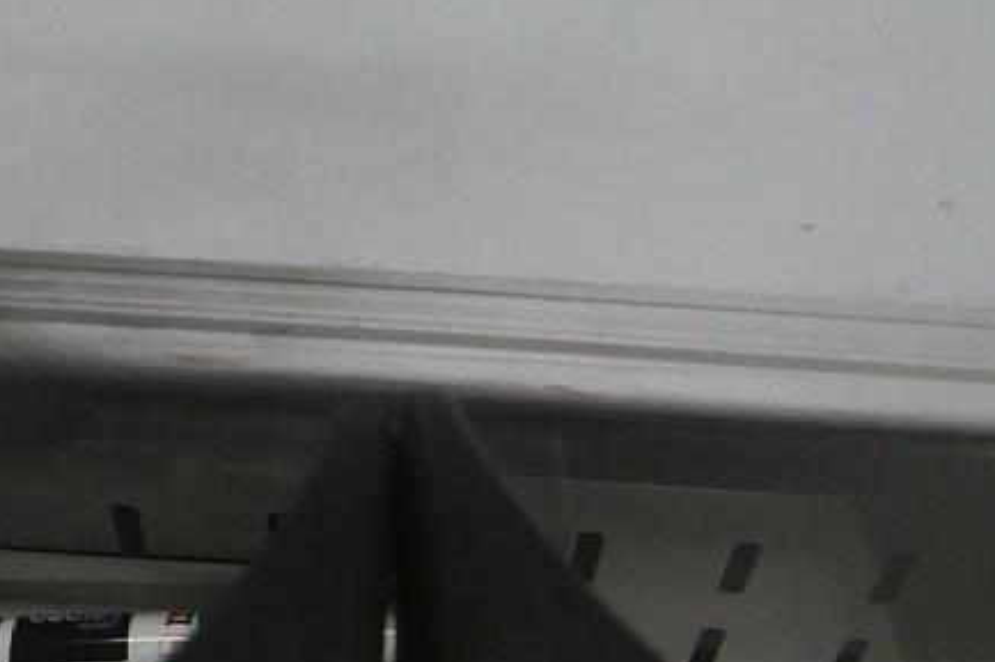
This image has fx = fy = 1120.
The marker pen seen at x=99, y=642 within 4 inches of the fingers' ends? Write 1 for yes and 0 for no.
0
